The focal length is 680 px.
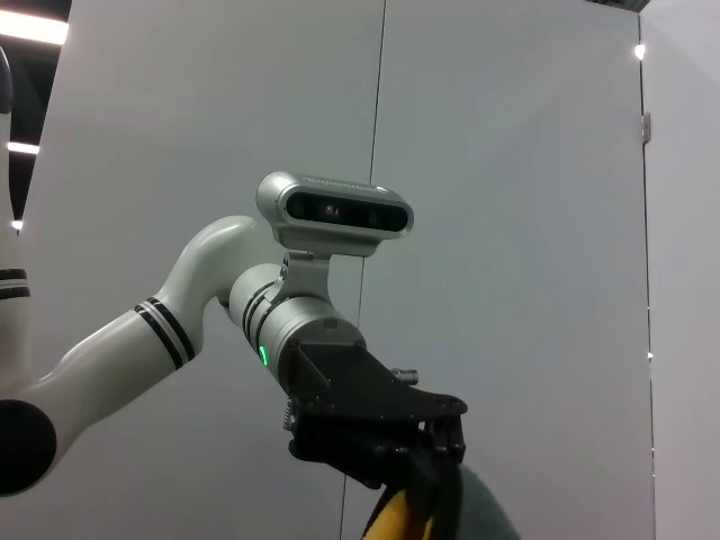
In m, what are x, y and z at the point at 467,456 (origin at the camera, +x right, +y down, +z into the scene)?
(0.120, 0.223, 0.826)

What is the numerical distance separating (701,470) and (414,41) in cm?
63.6

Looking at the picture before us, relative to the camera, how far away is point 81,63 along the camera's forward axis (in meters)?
0.807

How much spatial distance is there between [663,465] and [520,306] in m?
0.266

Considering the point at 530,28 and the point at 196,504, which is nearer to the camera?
the point at 196,504

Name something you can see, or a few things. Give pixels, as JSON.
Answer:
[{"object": "towel", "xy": [394, 521]}]

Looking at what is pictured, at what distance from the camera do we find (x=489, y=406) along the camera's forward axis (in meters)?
0.843

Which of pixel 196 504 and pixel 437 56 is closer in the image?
pixel 196 504

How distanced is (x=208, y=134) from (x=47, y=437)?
46.7 cm

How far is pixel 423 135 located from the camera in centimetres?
88.4

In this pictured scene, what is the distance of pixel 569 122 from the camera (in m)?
0.932

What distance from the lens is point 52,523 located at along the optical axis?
715 millimetres

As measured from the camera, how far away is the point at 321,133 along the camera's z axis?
855 millimetres

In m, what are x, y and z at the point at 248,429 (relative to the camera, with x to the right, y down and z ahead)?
(-0.136, 0.179, 0.774)

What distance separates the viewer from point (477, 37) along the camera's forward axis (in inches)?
36.35

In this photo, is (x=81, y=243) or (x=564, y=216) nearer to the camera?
(x=81, y=243)

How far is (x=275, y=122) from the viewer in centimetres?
84.4

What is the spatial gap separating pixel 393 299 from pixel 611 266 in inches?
11.99
